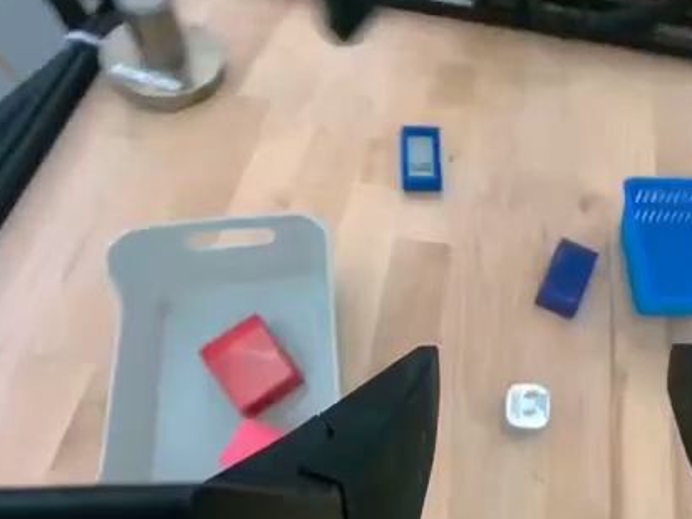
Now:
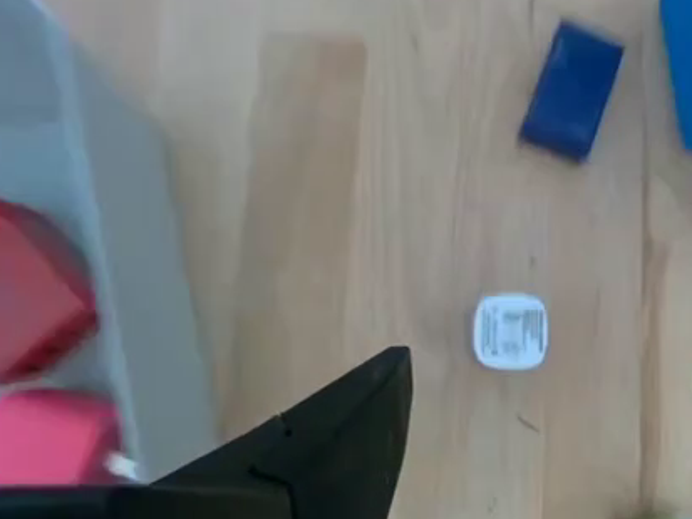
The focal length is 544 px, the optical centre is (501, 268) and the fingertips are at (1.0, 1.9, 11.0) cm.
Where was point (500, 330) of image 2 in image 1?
[522, 403]
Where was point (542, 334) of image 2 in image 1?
[546, 408]
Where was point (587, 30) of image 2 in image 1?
[576, 243]
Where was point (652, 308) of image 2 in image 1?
[617, 412]
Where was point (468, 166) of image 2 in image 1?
[505, 319]
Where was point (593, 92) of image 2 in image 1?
[579, 277]
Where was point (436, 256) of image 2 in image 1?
[484, 368]
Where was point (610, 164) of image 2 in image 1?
[590, 320]
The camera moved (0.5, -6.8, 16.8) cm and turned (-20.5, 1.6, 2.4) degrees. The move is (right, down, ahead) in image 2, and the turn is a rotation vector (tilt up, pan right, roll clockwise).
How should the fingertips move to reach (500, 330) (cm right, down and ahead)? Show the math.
Same point in image 1: (522, 403)
Lens distortion: small
Without the rotation = (522, 403) rotated by (20.5, -1.6, -2.4) degrees = (508, 205)
Parallax in y = 205 − 330 = -125 px
Pixels from centre = 205 − 268 = -63 px
Depth = (focal length × move down − pixels from centre × move ahead) / parallax = (544 × (-6.8) − (-63) × 16.8) / (-125) = (-3699.2 − (-1058.4)) / (-125) = -2640.8 / (-125) = 21.1 cm
Right of the camera = (x − centre x) × depth / focal length = (500 − 501) × 21.1 / 544 = 0.0 cm
Down from the camera = (y − centre y) × depth / focal length = (330 − 268) × 21.1 / 544 = 2.4 cm
Offset = (right, down, depth) − fingertips = (0.0, 2.4, 21.1) − (1.0, 1.9, 11.0) = (-1.0, 0.5, 10.1) cm
Is that point where the fingertips would close? no
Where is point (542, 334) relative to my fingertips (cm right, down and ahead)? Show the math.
Same point in image 1: (546, 408)
Lens distortion: small
Without the rotation = (546, 408) rotated by (20.5, -1.6, -2.4) degrees = (531, 209)
Parallax in y = 209 − 334 = -125 px
Pixels from centre = 209 − 268 = -59 px
Depth = (focal length × move down − pixels from centre × move ahead) / parallax = (544 × (-6.8) − (-59) × 16.8) / (-125) = (-3699.2 − (-991.2)) / (-125) = -2708 / (-125) = 21.7 cm
Right of the camera = (x − centre x) × depth / focal length = (542 − 501) × 21.7 / 544 = 1.6 cm
Down from the camera = (y − centre y) × depth / focal length = (334 − 268) × 21.7 / 544 = 2.6 cm
Offset = (right, down, depth) − fingertips = (1.6, 2.6, 21.7) − (1.0, 1.9, 11.0) = (0.6, 0.7, 10.7) cm
Is that point where the fingertips would close? no
